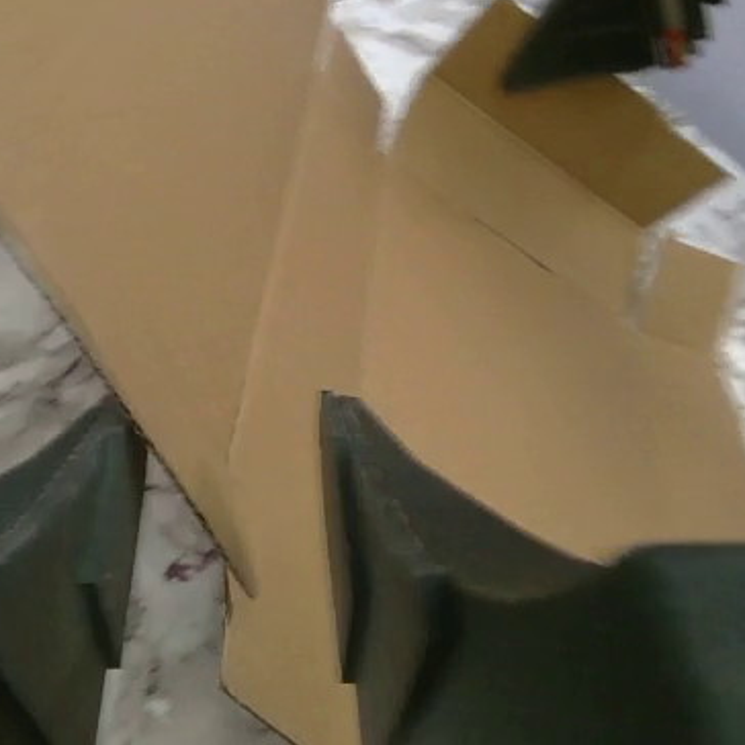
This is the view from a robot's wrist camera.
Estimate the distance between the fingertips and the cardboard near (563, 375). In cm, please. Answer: 27.4
